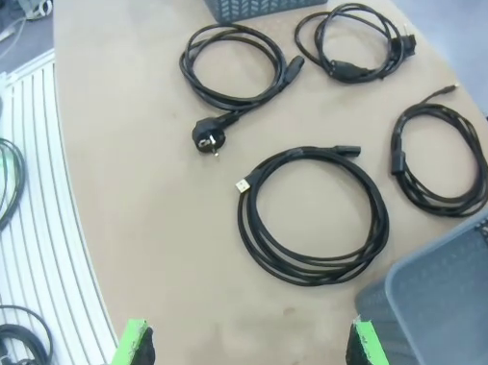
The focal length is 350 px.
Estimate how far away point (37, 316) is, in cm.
46.5
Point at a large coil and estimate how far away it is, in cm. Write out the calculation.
Position in the image: (313, 215)
Edge pixels: (246, 247), (377, 188)
Apparent size = √((377 − 246)² + (247 − 188)²) = 144 px
Real size ≈ 16.7 cm
Depth = focal length × real size ÷ apparent size = 350 × 16.7 ÷ 144 = 40.6 cm
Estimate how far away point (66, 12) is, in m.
0.473
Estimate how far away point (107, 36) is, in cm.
45.7
